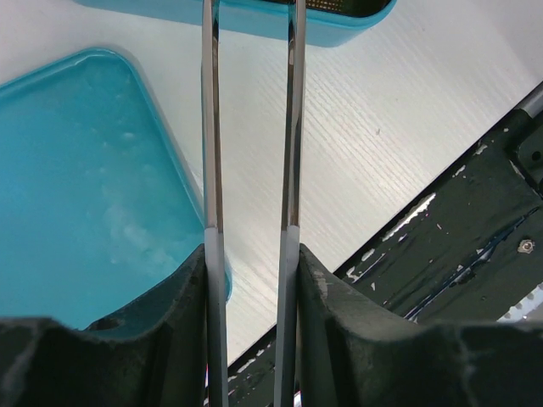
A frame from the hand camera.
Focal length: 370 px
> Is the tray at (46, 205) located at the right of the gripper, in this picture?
no
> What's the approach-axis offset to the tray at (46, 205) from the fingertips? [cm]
7.0 centimeters
